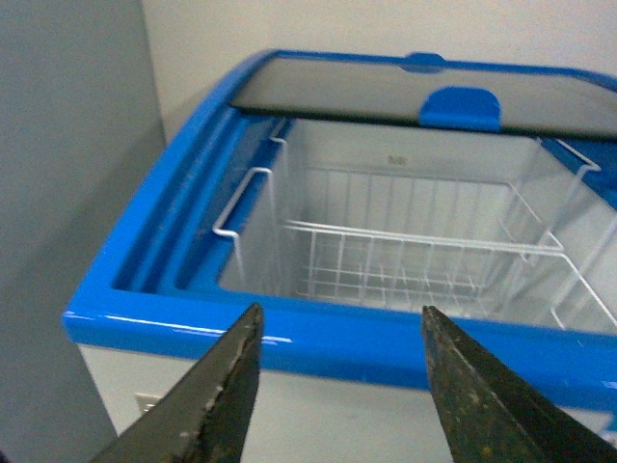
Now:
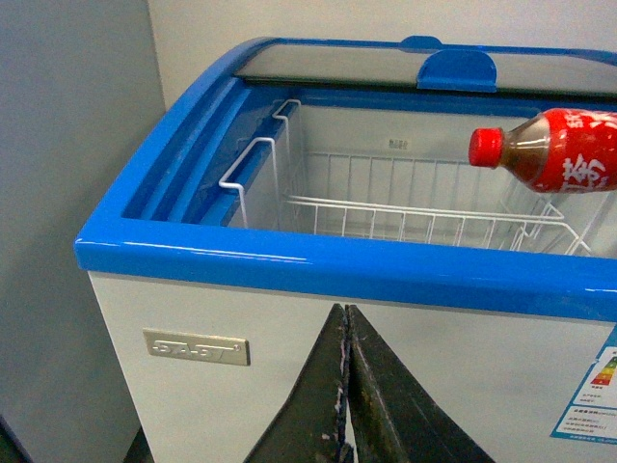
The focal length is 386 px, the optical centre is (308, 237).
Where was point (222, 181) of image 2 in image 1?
[217, 227]
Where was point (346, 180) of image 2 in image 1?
[345, 196]
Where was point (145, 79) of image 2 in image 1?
[140, 88]
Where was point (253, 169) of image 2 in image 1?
[249, 206]
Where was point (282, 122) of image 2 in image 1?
[280, 145]
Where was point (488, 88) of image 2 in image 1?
[492, 126]
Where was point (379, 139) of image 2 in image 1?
[379, 155]
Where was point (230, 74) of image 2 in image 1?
[227, 104]
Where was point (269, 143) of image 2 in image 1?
[266, 174]
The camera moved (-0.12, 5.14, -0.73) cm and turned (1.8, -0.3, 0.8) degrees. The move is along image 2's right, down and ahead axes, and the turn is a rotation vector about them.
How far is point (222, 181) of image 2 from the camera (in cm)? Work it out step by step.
In image 1: (217, 227)
Lens distortion: small
Without the rotation = (217, 227) rotated by (-1.8, 0.3, -0.8) degrees = (219, 240)
Disparity in y = 240 − 181 = 59 px
Pixels from centre = 240 − 237 = 3 px
Depth = (focal length × move down − pixels from centre × move ahead) / disparity = (386 × 5.14 − 3 × (-0.73)) / 59 = (1984.04 − (-2.19)) / 59 = 1986.23 / 59 = 33.7 cm
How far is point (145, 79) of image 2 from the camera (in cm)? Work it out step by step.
In image 1: (140, 88)
Lens distortion: small
Without the rotation = (140, 88) rotated by (-1.8, 0.3, -0.8) degrees = (142, 104)
Disparity in y = 104 − 79 = 25 px
Pixels from centre = 104 − 237 = -133 px
Depth = (focal length × move down − pixels from centre × move ahead) / disparity = (386 × 5.14 − (-133) × (-0.73)) / 25 = (1984.04 − 97.09) / 25 = 1886.95 / 25 = 75.5 cm
